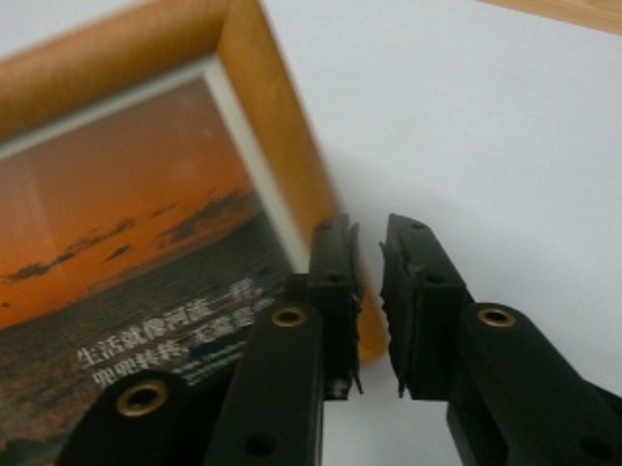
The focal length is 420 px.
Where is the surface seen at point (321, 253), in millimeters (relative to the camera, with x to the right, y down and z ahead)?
(2, 4, 92)

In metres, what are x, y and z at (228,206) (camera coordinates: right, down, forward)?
(-0.026, -0.008, 0.134)

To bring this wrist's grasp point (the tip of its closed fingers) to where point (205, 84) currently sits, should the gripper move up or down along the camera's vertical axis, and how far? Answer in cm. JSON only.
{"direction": "up", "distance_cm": 5.1}

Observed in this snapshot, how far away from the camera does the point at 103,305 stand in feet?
0.436

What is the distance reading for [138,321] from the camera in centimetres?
12.9

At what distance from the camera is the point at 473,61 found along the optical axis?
0.247 metres

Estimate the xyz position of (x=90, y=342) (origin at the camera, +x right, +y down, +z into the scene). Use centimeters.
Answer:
(-6.6, 3.3, 12.8)

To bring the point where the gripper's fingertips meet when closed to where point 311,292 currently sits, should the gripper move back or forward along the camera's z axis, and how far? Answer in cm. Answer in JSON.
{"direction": "back", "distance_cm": 3.4}

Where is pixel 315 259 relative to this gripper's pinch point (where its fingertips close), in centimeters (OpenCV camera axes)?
(-1.2, -0.1, -2.3)

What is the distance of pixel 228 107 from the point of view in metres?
0.130

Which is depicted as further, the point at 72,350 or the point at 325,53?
the point at 325,53

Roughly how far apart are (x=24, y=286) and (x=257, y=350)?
0.103m

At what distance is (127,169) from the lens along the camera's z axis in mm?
132

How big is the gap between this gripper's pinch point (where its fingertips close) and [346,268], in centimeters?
2.8

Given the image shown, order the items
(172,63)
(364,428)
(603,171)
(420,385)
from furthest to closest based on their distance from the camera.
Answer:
(603,171), (364,428), (172,63), (420,385)

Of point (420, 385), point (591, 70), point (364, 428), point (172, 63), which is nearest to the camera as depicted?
point (420, 385)

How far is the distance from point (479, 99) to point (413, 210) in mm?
84

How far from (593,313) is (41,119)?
8.03 inches

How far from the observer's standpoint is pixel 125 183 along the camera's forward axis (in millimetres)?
132

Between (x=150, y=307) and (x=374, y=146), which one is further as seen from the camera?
(x=374, y=146)

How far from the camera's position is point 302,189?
0.419 feet

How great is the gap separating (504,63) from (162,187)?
21.3cm

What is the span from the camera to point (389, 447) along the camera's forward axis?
0.489 ft

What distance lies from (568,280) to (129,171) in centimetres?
17.2

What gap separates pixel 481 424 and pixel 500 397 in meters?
0.015

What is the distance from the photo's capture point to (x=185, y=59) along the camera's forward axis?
12.3 centimetres

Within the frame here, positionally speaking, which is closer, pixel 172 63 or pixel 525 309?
pixel 172 63
